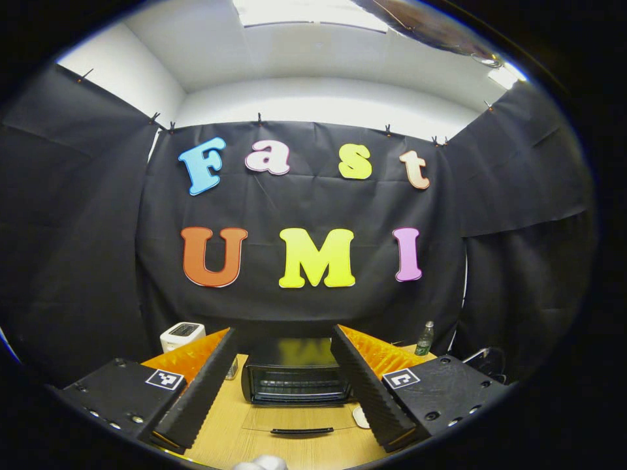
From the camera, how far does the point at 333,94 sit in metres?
1.159

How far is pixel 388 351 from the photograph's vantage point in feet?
0.329

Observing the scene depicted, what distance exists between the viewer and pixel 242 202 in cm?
86.2

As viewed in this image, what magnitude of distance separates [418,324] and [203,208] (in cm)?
119.1

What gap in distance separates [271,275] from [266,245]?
0.455 ft

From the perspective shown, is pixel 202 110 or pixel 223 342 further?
pixel 202 110

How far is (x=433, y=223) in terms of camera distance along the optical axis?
932 millimetres

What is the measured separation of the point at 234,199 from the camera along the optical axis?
859 millimetres

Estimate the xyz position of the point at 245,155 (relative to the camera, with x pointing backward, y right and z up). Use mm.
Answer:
(-918, -321, 451)

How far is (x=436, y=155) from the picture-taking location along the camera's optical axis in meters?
1.027

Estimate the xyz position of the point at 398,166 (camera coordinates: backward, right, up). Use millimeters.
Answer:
(-1003, 464, 416)

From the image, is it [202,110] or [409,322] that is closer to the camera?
[409,322]

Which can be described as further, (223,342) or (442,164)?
(442,164)

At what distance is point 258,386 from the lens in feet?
1.278

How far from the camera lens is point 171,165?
826 mm

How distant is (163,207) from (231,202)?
33.1 cm

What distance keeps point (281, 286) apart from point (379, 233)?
49.5 cm
